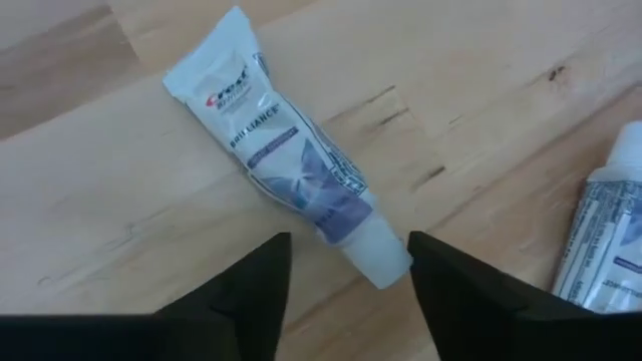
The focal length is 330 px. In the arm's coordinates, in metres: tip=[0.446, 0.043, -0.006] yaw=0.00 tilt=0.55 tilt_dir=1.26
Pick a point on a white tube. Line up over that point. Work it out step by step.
White tube: pixel (299, 168)
Going straight down, the gripper lands at: (353, 240)
Gap right in the picture ≈ -0.021 m
Gap up in the picture ≈ 0.020 m
Picture right, in the arm's axes = (cos(yaw), sin(yaw)) = (cos(0.00), sin(0.00)) = (1.000, 0.000)
Picture up, in the arm's axes = (-sin(yaw), cos(yaw)) = (0.000, 1.000)
Move = gap right × picture right + gap up × picture up = -0.021 × (1.000, 0.000) + 0.020 × (0.000, 1.000) = (-0.021, 0.020) m
New position = tip + move = (0.446, 0.043) + (-0.021, 0.020) = (0.425, 0.063) m
Distance to move = √((-0.021)² + 0.020²) = 0.029 m
Lined up before the move (within 0.02 m)? 0.029 ≥ 0.02, so no
